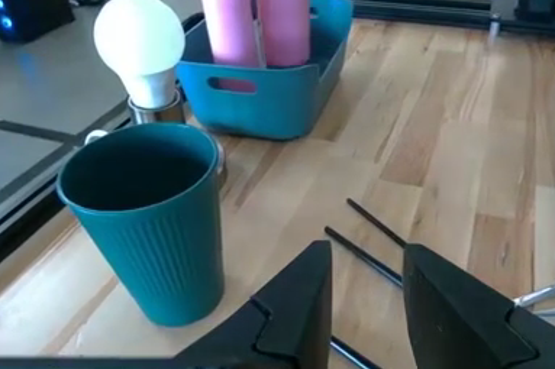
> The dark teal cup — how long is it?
~0.113m
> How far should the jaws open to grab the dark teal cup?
~0.071m
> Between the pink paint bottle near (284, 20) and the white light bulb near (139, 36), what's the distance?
~0.143m
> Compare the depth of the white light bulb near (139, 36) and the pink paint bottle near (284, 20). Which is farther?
the pink paint bottle
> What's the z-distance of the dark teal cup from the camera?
~0.283m
